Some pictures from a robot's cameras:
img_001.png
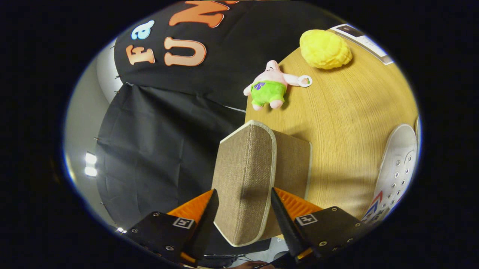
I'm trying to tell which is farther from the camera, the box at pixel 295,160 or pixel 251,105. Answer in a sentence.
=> The more distant is pixel 251,105.
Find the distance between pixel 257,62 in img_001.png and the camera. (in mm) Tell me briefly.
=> Approximately 609 mm.
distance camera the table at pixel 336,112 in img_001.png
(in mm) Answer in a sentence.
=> It's roughly 223 mm from the lens.
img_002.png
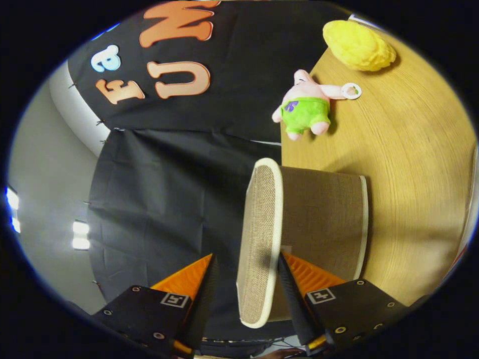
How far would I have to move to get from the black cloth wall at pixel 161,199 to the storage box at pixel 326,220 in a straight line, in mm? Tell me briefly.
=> roughly 969 mm
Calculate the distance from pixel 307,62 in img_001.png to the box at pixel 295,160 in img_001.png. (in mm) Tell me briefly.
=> Straight line: 312 mm.
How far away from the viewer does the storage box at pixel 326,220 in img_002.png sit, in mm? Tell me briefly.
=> 177 mm or so.
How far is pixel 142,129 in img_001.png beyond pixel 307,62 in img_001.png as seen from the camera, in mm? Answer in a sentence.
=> It's 524 mm deeper.
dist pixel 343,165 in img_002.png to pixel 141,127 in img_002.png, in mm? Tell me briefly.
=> Approximately 1364 mm.
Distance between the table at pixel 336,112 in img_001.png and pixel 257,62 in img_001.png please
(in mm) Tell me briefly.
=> Roughly 620 mm.
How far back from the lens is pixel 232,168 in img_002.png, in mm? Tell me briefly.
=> Estimated at 1043 mm.
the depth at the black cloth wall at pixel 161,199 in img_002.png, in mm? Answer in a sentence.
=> The camera is 936 mm from the black cloth wall at pixel 161,199 in img_002.png.
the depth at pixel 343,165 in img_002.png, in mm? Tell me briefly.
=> Somewhere near 314 mm.
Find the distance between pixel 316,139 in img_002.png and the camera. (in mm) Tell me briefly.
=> Approximately 441 mm.
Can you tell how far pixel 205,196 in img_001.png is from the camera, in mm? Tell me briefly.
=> About 115 mm from the camera.
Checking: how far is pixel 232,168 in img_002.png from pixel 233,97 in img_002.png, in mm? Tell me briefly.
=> Roughly 500 mm.
